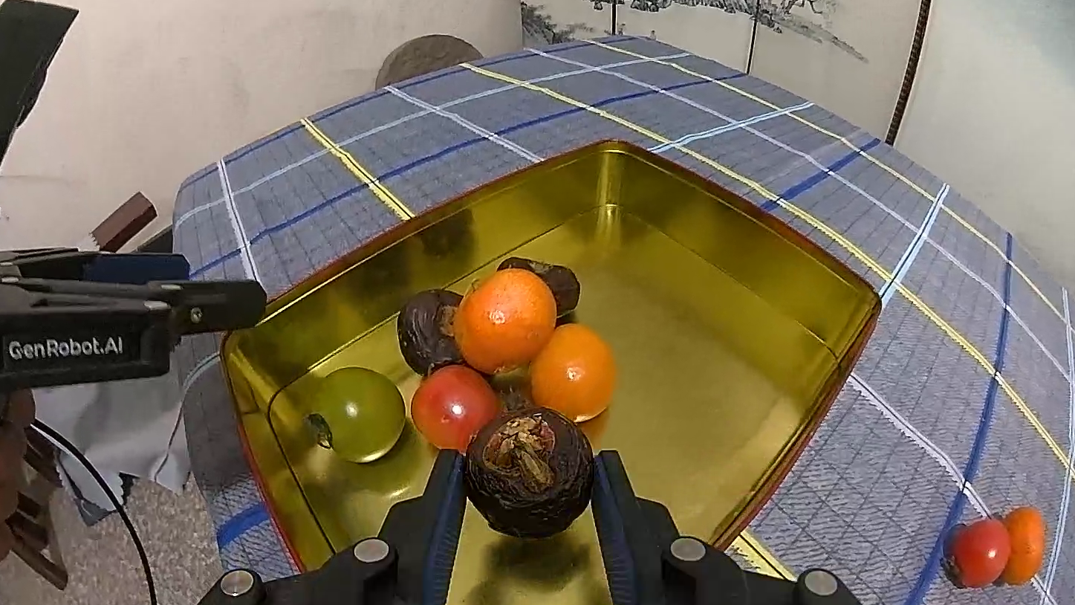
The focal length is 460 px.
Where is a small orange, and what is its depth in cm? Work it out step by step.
Pixel: (573, 374)
Edge pixels: (542, 351), (611, 397)
Size in the image = √((611 − 542)² + (397 − 351)²) = 83 px
Real size ≈ 3.1 cm
Depth = focal length × real size ÷ size in the image = 460 × 3.1 ÷ 83 = 17.2 cm
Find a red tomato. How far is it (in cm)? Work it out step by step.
Pixel: (453, 400)
Edge pixels: (425, 437), (480, 374)
Size in the image = √((480 − 425)² + (437 − 374)²) = 84 px
Real size ≈ 3.1 cm
Depth = focal length × real size ÷ size in the image = 460 × 3.1 ÷ 84 = 17.0 cm
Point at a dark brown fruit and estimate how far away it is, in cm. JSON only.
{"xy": [527, 478], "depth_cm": 10.4}
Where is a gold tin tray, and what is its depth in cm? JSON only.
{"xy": [734, 327], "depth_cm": 21.1}
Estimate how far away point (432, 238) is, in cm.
21.0
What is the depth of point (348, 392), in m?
0.16
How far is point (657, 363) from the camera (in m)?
0.20
